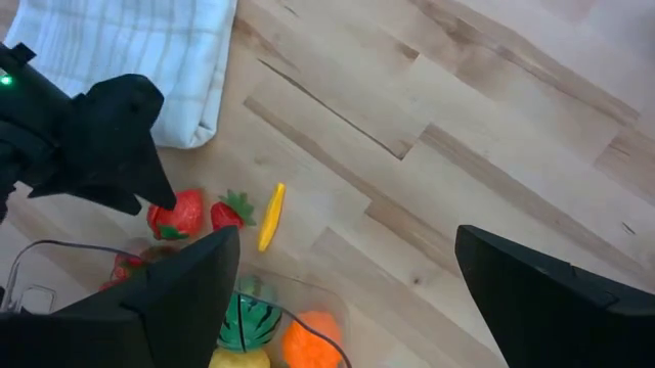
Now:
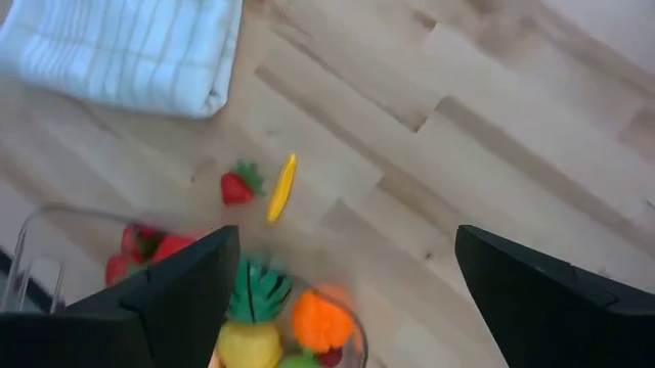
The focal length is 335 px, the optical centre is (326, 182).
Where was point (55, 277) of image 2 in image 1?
[47, 307]
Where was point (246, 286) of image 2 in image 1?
[236, 315]
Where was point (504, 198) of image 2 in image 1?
[488, 224]
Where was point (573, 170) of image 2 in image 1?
[554, 195]
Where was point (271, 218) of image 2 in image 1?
[261, 247]
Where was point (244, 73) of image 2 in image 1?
[232, 103]
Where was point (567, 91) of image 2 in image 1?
[545, 119]
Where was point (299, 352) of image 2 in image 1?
out of view
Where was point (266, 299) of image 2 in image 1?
[256, 328]
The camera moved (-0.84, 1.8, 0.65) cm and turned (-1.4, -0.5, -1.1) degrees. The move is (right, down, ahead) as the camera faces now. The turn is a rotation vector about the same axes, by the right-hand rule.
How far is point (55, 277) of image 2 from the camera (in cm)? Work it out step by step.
Match in image 1: (47, 307)
Lens distortion: small
Corrected for the turn = (47, 307) rotated by (1.4, 0.5, 1.1) degrees = (52, 292)
Parallax in y = 292 − 277 = 15 px
Pixels from centre = 292 − 182 = 110 px
Depth = (focal length × move down − pixels from centre × move ahead) ÷ parallax = (335 × 1.8 − 110 × 0.65) ÷ 15 = (603 − 71.5) ÷ 15 = 531.5 ÷ 15 = 35.4 cm
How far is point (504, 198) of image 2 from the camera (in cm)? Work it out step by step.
Match in image 1: (488, 224)
Lens distortion: small
Corrected for the turn = (488, 224) rotated by (1.4, 0.5, 1.1) degrees = (490, 219)
Parallax in y = 219 − 198 = 21 px
Pixels from centre = 219 − 182 = 37 px
Depth = (focal length × move down − pixels from centre × move ahead) ÷ parallax = (335 × 1.8 − 37 × 0.65) ÷ 21 = (603 − 24.05) ÷ 21 = 578.95 ÷ 21 = 27.6 cm
